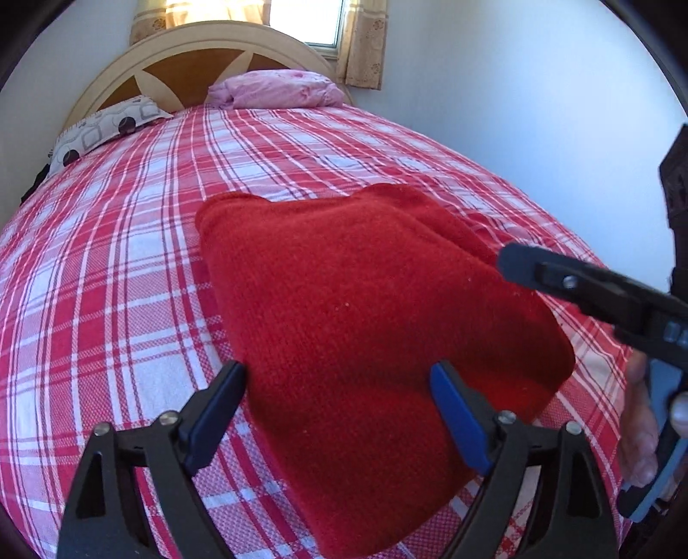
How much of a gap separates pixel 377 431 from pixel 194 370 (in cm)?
12.6

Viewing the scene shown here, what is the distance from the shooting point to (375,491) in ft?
0.262

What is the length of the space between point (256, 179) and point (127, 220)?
0.640 feet

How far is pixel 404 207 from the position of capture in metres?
0.224

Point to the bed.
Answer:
[108,266]

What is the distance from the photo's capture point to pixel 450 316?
127 mm

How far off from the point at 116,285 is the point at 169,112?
143.6cm

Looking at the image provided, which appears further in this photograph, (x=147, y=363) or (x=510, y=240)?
(x=510, y=240)

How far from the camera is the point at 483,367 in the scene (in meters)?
0.123

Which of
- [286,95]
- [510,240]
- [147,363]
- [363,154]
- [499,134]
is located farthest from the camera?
[499,134]

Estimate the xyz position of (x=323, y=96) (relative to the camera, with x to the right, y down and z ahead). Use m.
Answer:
(-0.056, -0.906, 0.959)

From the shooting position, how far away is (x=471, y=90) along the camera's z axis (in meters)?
1.134

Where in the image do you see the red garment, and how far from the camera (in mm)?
(365,310), 119 mm

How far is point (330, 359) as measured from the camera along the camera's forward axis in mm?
105

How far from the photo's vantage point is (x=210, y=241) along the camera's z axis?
0.180m

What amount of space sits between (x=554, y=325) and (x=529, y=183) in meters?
1.464

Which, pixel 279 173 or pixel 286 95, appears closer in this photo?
pixel 279 173

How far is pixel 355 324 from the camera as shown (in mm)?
115

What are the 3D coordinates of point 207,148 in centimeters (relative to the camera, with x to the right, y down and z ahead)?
(-28.0, -31.8, 46.1)
